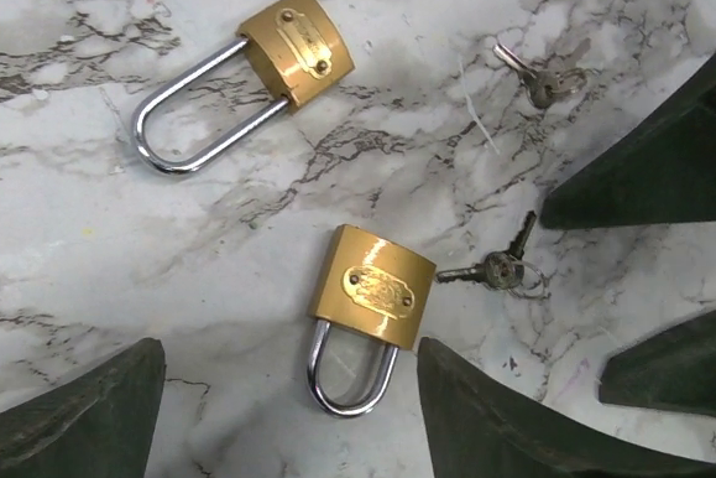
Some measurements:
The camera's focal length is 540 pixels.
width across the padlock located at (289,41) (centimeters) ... 2.4
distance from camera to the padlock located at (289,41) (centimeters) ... 16.0
